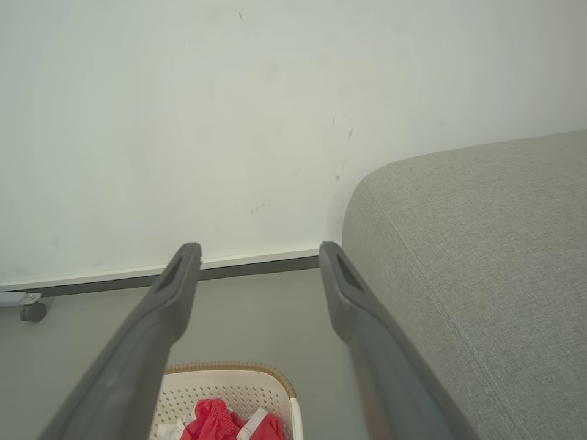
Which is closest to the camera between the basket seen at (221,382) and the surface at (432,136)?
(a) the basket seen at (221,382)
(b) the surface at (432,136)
a
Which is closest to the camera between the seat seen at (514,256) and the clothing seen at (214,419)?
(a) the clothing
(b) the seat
b
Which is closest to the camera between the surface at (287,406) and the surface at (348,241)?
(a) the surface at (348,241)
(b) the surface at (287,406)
b
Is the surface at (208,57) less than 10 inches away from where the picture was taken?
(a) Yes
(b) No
b
